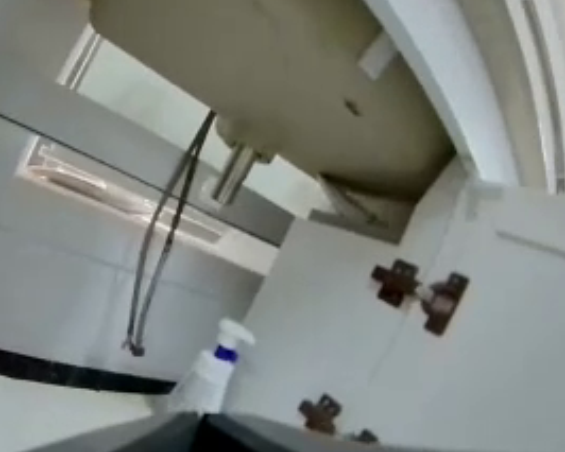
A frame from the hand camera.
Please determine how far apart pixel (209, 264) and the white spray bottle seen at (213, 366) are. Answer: It's about 34.0 centimeters.
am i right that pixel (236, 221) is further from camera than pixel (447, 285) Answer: yes
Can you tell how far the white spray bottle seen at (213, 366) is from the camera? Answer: Roughly 35.6 centimeters from the viewpoint.
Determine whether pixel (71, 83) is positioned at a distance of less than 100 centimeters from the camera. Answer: yes
